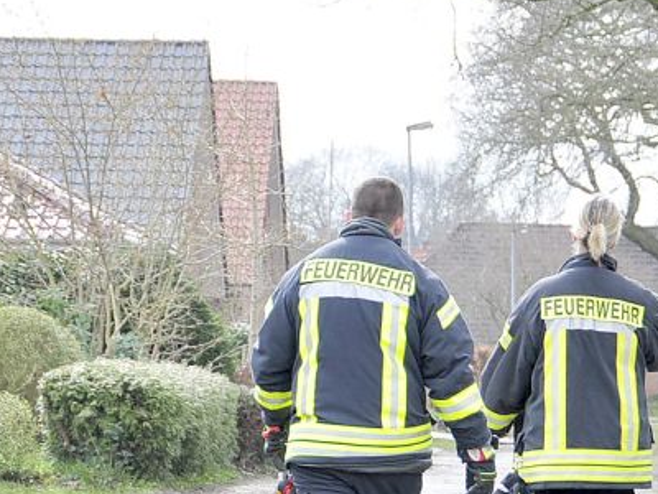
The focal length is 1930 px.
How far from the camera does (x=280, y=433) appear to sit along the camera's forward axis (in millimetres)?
7307

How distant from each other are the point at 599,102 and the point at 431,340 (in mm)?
29212

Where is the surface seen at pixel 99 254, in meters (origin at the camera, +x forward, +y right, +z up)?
(22.81, -2.72, -0.09)

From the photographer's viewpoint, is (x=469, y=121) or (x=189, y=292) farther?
(x=469, y=121)

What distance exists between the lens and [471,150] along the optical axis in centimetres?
4009

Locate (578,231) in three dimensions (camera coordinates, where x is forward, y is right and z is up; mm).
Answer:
(7846, 1009, 62)

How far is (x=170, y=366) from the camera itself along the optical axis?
20.2m

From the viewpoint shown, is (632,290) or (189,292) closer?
(632,290)

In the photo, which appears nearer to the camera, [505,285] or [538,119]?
[538,119]

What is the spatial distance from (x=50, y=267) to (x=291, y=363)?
1700 centimetres

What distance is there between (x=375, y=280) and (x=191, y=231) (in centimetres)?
1686

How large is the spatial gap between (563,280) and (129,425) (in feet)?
36.4

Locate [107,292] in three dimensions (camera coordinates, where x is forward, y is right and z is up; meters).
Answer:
(23.11, -2.65, -0.54)

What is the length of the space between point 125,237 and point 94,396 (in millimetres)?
5323

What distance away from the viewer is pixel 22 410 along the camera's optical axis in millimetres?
18382

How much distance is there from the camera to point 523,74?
102ft

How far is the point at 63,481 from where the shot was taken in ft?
57.8

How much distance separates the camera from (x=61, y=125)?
23445 mm

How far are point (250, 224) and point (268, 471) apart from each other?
6.57 m

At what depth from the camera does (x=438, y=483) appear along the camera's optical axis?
2217cm

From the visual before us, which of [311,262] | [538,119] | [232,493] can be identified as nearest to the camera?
[311,262]

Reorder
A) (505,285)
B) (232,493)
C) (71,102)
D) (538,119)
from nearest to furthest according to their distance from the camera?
(232,493), (71,102), (538,119), (505,285)

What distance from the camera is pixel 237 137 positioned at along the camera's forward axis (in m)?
27.9
